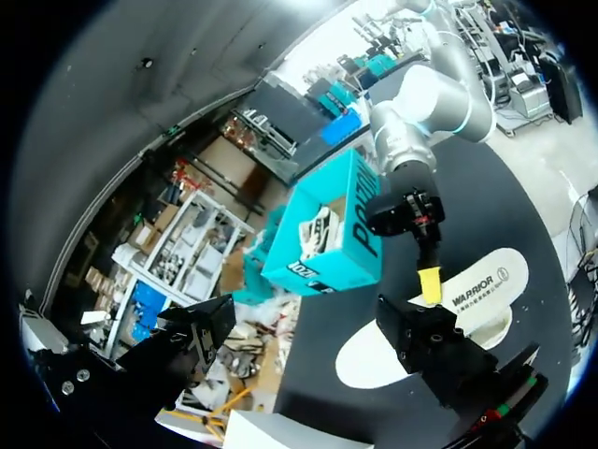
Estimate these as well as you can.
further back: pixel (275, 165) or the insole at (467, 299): pixel (275, 165)
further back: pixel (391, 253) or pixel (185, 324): pixel (391, 253)
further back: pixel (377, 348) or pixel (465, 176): pixel (465, 176)
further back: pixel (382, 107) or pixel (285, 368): pixel (285, 368)
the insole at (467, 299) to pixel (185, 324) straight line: 23.0 centimetres
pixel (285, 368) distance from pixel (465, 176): 72.0 centimetres
